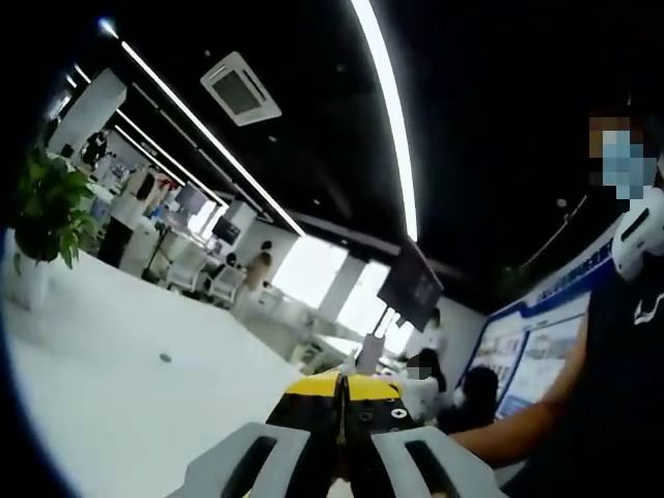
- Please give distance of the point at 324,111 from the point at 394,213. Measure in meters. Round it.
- about 1.8 meters
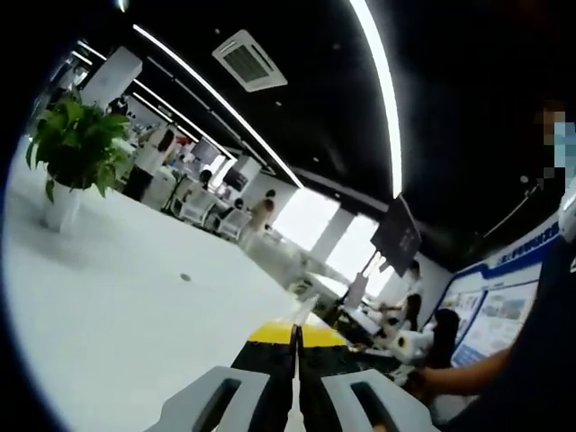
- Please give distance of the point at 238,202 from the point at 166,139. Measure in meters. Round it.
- about 1.8 meters
